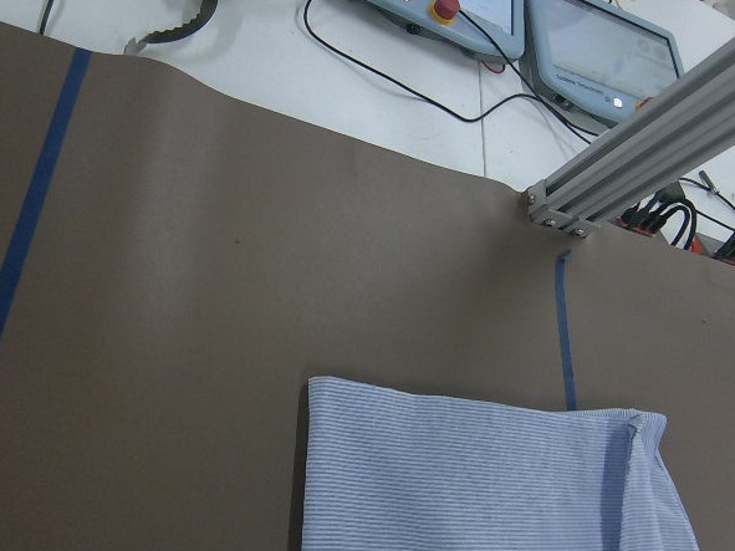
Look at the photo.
The range from the camera to the point at (154,93) is 399 mm.
The range from the camera to the point at (638,327) is 527 mm.
The range from the camera to the point at (265,253) is 390 mm.
